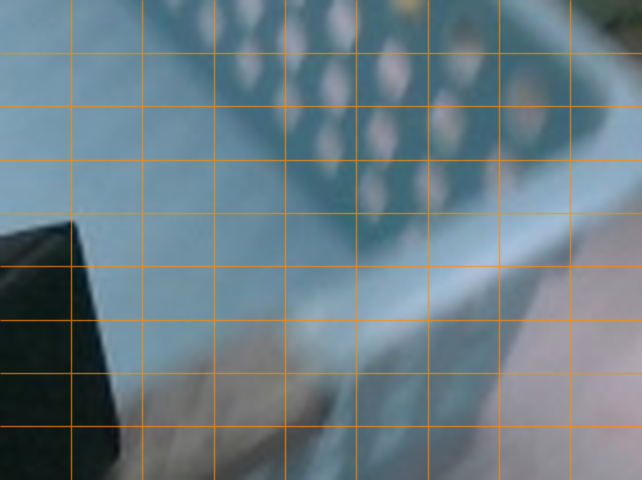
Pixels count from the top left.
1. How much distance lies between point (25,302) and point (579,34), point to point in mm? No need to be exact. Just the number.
96
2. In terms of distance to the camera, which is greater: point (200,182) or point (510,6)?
point (200,182)
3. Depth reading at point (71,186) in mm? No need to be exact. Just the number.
231
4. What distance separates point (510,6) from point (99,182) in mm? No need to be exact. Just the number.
111
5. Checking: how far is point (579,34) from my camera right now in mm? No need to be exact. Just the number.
147
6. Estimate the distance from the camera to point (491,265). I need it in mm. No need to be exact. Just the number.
119
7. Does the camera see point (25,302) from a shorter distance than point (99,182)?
Yes
